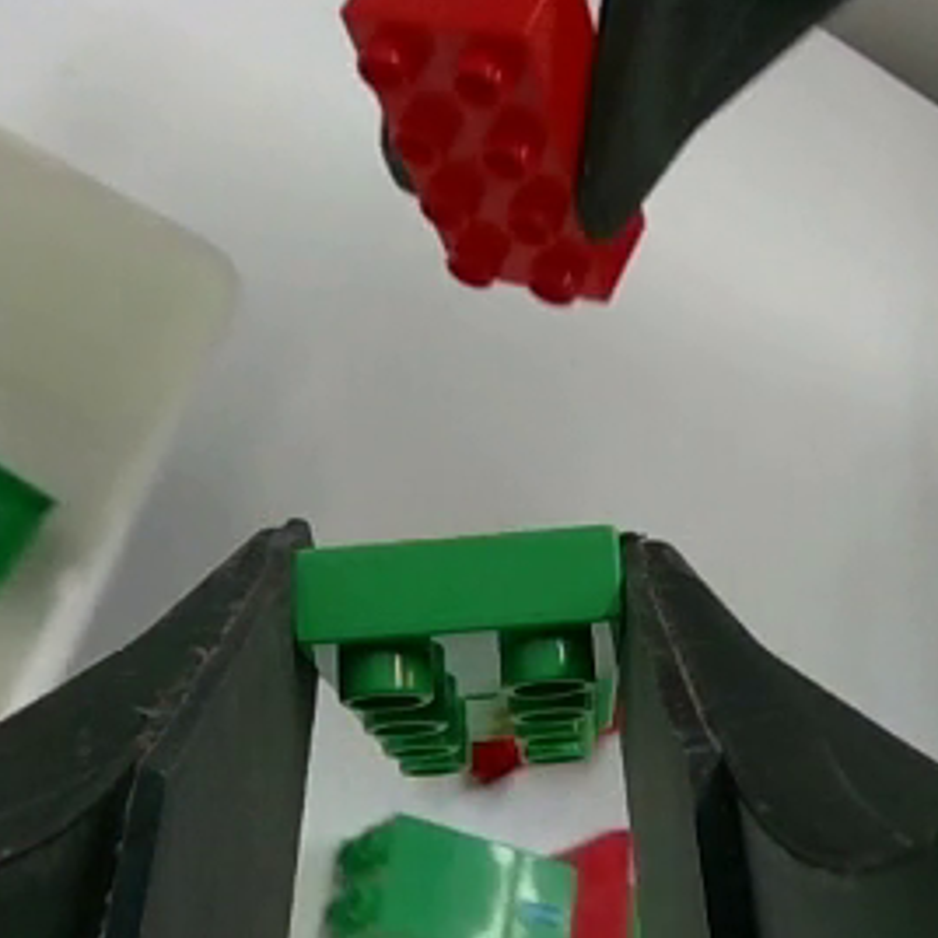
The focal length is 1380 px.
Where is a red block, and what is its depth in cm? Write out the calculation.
Position in the image: (470, 29)
Edge pixels: (394, 142), (587, 93)
Size in the image = sqrt((587 - 394)**2 + (142 - 93)**2) = 199 px
Actual size ~ 3.1 cm
Distance from the camera = focal length * actual size / size in the image = 1380 * 3.1 / 199 = 21.5 cm
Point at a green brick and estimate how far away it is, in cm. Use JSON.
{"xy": [551, 575], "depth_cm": 13.2}
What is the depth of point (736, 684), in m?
0.10
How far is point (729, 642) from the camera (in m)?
0.11
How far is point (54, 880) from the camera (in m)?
0.07
